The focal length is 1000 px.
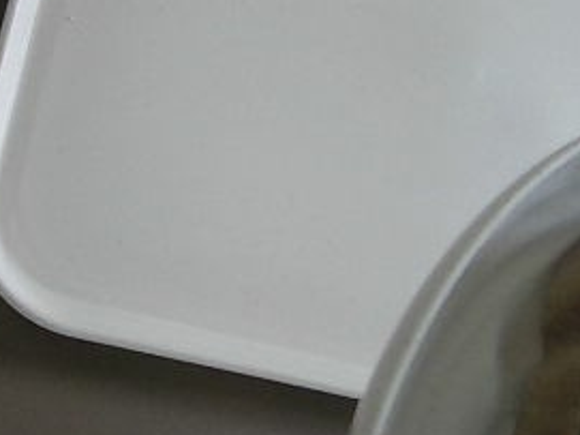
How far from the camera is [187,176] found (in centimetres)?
27.2

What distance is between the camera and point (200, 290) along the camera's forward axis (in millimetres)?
269

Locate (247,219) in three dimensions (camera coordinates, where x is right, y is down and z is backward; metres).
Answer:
(-0.012, 0.001, -0.278)

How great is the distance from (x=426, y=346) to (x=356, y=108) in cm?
12.7

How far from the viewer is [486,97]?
325 millimetres

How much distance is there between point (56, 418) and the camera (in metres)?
0.248

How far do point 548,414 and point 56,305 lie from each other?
0.122 metres

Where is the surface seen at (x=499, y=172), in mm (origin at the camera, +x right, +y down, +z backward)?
(67, -15, -323)

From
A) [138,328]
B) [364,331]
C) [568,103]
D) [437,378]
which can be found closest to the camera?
[437,378]

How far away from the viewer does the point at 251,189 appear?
0.920ft

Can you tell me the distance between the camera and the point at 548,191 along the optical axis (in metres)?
0.202

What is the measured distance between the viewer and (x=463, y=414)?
0.190m

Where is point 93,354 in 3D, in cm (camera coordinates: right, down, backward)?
(-5.0, 3.5, -25.4)

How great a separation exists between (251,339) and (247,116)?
0.062 m

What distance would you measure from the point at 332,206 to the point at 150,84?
0.064m

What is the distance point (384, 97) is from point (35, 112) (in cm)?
10.9

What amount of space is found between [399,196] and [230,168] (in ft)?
0.185

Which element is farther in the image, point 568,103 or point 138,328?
point 568,103

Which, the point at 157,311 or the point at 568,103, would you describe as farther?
the point at 568,103

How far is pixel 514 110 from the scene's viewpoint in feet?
1.080

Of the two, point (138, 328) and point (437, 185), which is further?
point (437, 185)

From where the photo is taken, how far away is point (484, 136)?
1.056ft

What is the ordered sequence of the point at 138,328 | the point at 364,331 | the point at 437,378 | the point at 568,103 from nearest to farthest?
the point at 437,378, the point at 138,328, the point at 364,331, the point at 568,103
